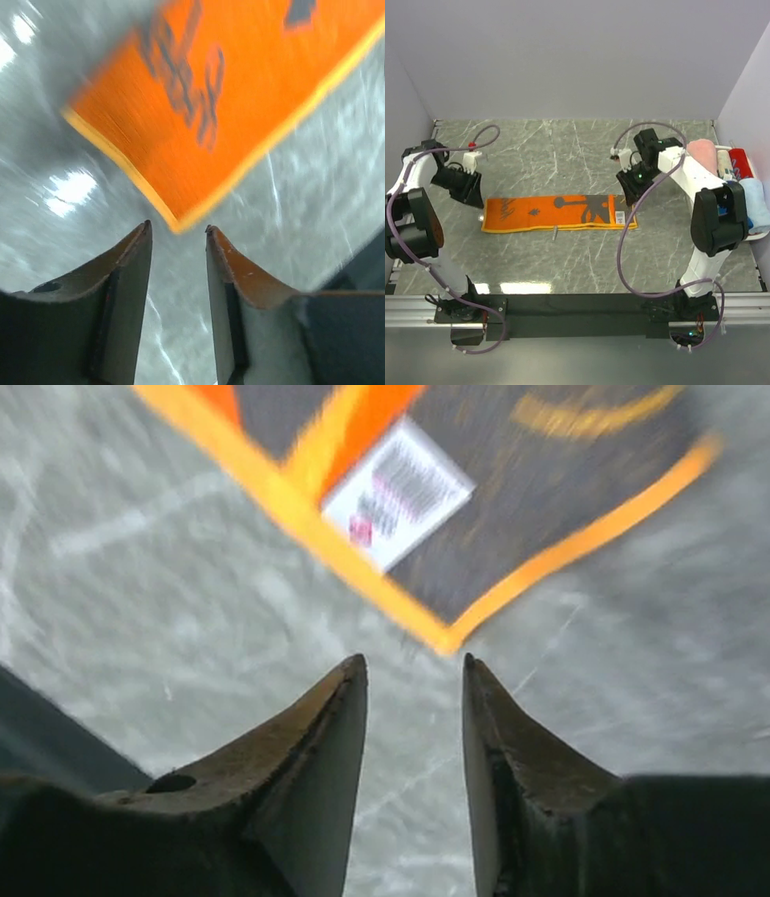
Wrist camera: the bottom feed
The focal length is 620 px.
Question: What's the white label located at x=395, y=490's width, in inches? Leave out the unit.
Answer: 1.3

